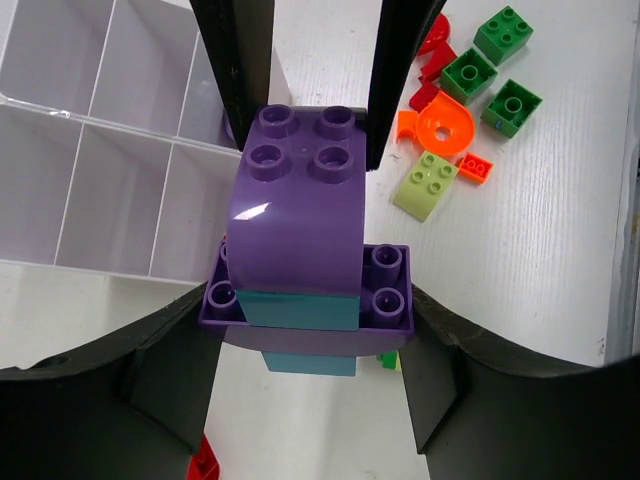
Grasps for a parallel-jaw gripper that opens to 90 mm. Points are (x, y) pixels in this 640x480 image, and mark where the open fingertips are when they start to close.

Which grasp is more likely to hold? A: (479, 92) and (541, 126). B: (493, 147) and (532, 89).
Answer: B

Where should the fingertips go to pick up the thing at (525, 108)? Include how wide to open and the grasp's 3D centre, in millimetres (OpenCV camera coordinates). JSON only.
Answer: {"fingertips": [[478, 146], [536, 83]], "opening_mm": 74, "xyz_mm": [155, -110, 326]}

